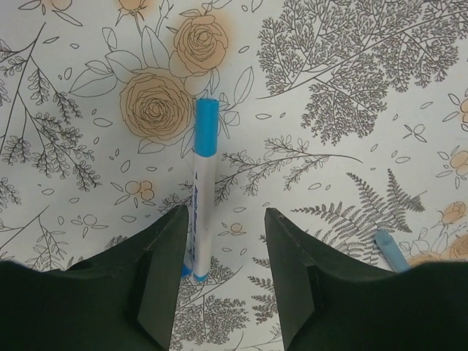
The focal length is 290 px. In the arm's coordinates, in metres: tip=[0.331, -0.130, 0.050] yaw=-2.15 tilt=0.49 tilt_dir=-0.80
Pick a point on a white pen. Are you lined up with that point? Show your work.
White pen: pixel (207, 106)
Going straight down, the gripper lands at: (220, 185)
Offset right in the image ~ -0.007 m
Offset up in the image ~ 0.051 m
Image right, in the arm's axes = (cos(yaw), sin(yaw)) = (cos(-2.15), sin(-2.15)) = (-0.547, -0.837)
Image up, in the arm's axes = (-sin(yaw), cos(yaw)) = (0.837, -0.547)
Move = offset right * image right + offset up * image up = -0.007 * (-0.547, -0.837) + 0.051 * (0.837, -0.547) = (0.047, -0.022) m
New position = tip + move = (0.331, -0.130) + (0.047, -0.022) = (0.378, -0.152) m
Length of the move = sqrt(0.047**2 + (-0.022)**2) = 0.052 m
Lined up (within 0.02 m)? 0.052 >= 0.02, so no
